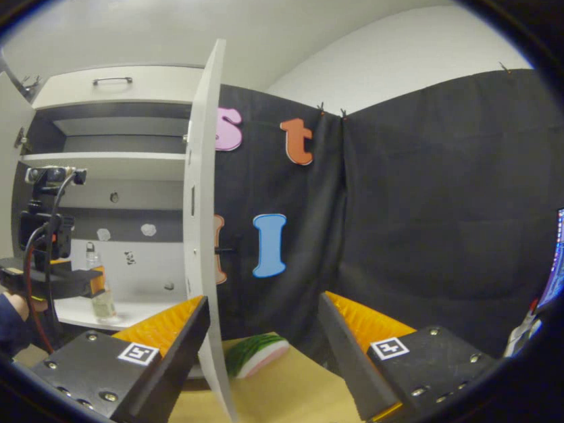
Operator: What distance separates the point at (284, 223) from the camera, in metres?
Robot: Roughly 0.960 metres.
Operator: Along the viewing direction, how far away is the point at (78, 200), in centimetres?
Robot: Roughly 49.9 centimetres.
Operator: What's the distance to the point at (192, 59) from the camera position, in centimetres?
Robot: Roughly 127.6 centimetres.
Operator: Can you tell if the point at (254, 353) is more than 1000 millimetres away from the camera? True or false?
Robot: False.
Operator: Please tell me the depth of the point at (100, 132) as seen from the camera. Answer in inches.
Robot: Roughly 19.3 inches.
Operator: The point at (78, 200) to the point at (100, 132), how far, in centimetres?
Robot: Roughly 28.0 centimetres.
